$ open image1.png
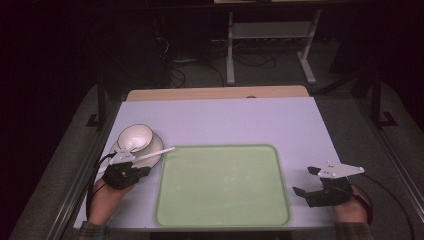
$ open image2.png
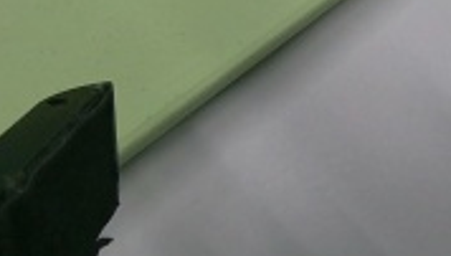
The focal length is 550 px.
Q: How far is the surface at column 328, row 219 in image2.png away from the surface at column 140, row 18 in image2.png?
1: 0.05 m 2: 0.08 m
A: 2: 0.08 m
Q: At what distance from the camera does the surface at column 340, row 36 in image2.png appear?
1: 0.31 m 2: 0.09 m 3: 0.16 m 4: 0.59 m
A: 3: 0.16 m
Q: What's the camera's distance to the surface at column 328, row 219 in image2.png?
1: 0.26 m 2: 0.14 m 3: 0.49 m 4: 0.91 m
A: 2: 0.14 m
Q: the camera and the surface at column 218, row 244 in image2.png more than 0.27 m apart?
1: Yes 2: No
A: 2: No
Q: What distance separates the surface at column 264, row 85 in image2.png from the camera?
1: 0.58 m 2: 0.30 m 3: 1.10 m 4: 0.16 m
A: 4: 0.16 m
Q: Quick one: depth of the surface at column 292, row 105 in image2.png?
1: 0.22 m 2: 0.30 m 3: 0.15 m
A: 3: 0.15 m
